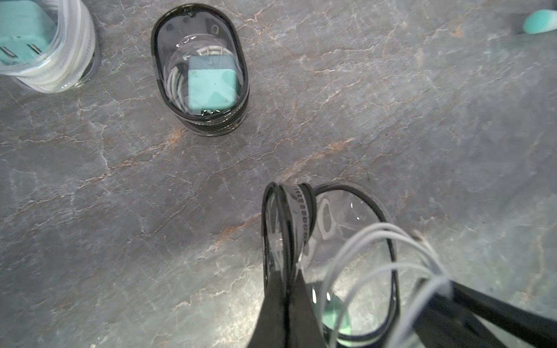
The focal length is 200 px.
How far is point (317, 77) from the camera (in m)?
0.224
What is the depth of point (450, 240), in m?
0.220
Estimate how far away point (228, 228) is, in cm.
18.6
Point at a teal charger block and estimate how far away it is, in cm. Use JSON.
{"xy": [213, 85], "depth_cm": 16.9}
